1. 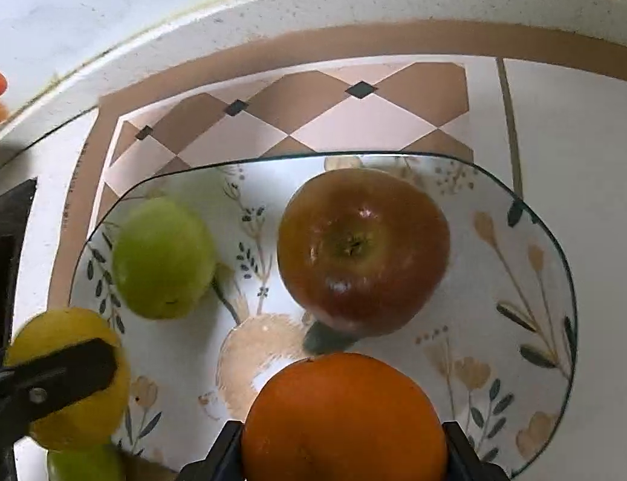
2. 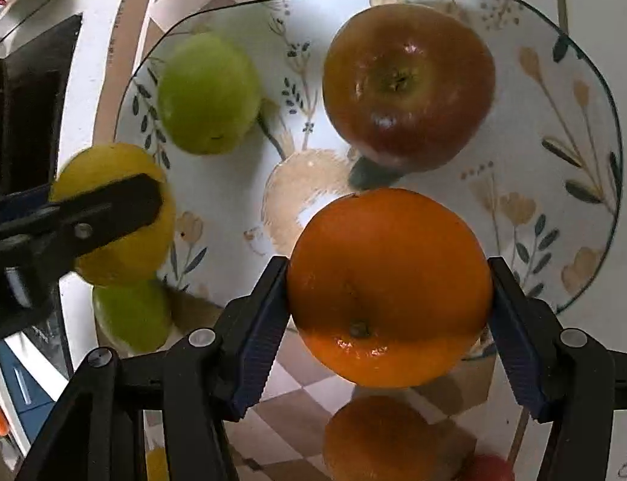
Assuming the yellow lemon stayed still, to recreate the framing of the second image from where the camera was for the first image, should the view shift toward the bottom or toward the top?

toward the bottom

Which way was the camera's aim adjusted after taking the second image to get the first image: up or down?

up

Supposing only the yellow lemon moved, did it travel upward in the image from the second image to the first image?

no

